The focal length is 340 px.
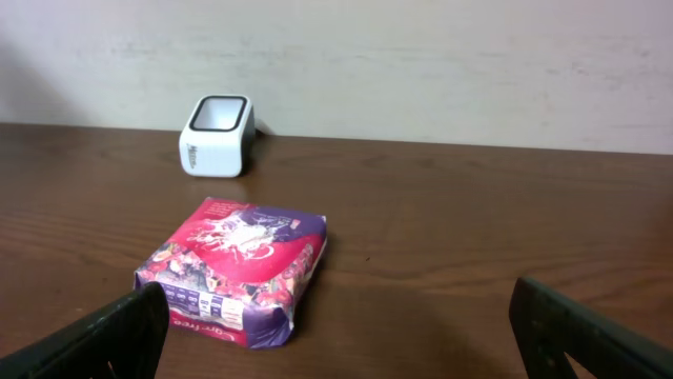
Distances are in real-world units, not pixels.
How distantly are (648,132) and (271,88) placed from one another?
60.7cm

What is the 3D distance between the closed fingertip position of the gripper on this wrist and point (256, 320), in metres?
0.16

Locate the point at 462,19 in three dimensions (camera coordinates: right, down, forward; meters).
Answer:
(0.184, -0.241, 0.484)

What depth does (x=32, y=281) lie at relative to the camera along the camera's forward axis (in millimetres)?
323

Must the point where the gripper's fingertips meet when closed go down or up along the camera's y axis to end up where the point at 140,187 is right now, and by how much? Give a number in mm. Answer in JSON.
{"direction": "up", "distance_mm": 35}

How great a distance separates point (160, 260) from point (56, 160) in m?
0.42

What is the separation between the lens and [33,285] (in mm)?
319

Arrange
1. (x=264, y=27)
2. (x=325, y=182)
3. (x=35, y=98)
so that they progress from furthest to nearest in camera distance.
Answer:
1. (x=35, y=98)
2. (x=264, y=27)
3. (x=325, y=182)

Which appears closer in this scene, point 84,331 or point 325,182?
point 84,331

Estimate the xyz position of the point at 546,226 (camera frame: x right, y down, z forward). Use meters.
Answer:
(0.245, 0.045, 0.390)

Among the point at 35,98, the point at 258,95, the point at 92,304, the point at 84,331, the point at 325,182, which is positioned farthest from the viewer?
the point at 35,98

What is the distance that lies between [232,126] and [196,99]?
0.572ft

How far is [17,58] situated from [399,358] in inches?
30.70

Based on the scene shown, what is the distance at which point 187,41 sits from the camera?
546mm

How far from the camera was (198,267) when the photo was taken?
0.850ft

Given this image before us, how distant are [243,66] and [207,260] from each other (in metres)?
0.39

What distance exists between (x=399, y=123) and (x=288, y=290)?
402 mm

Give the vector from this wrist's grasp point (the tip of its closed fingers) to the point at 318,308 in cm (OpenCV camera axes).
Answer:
(-1.3, 7.0, 20.0)

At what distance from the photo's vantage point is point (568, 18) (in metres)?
0.47

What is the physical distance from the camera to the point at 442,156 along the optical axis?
544mm

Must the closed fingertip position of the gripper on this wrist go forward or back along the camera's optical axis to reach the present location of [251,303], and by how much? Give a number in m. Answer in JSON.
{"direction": "forward", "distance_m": 0.144}

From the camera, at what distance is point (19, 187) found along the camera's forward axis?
471 millimetres

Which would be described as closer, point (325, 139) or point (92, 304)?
point (92, 304)

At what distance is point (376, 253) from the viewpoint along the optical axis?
1.162 feet

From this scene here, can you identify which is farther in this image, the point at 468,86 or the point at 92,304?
the point at 468,86

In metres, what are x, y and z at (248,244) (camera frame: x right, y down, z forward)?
(-0.069, 0.046, 0.277)

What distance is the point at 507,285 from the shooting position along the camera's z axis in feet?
1.03
